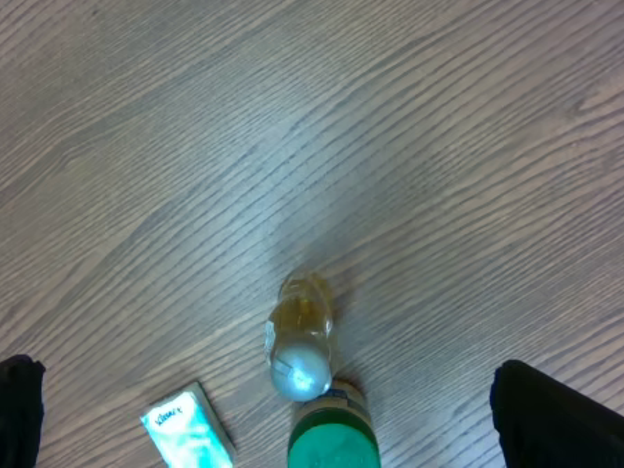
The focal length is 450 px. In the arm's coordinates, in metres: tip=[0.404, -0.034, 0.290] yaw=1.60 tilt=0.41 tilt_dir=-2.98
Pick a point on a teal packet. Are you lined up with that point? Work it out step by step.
Teal packet: at (181, 424)
Where the gripper would land: (300, 250)
Offset right in the picture ≈ -0.098 m
Offset up in the picture ≈ -0.145 m
Picture right, in the arm's axes = (cos(yaw), sin(yaw)) = (cos(1.60), sin(1.60)) = (-0.029, 1.000)
Picture up, in the arm's axes = (-sin(yaw), cos(yaw)) = (-1.000, -0.029)
Move = offset right × picture right + offset up × picture up = -0.098 × (-0.029, 1.000) + (-0.145) × (-1.000, -0.029) = (0.148, -0.094) m
Target = tip + move = (0.404, -0.034) + (0.148, -0.094) = (0.552, -0.128) m
Length of the move = √(0.148² + (-0.094)²) = 0.175 m
Lined up (within 0.02 m)? 0.175 ≥ 0.02, so no
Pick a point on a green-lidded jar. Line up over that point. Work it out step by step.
Green-lidded jar: at (332, 442)
Where the gripper would land: (300, 250)
Offset right in the picture ≈ 0.024 m
Offset up in the picture ≈ -0.125 m
Picture right, in the arm's axes = (cos(yaw), sin(yaw)) = (cos(1.60), sin(1.60)) = (-0.029, 1.000)
Picture up, in the arm's axes = (-sin(yaw), cos(yaw)) = (-1.000, -0.029)
Move = offset right × picture right + offset up × picture up = 0.024 × (-0.029, 1.000) + (-0.125) × (-1.000, -0.029) = (0.124, 0.028) m
Target = tip + move = (0.404, -0.034) + (0.124, 0.028) = (0.528, -0.006) m
Length of the move = √(0.124² + 0.028²) = 0.127 m
Lined up before the move (within 0.02 m)? 0.127 ≥ 0.02, so no
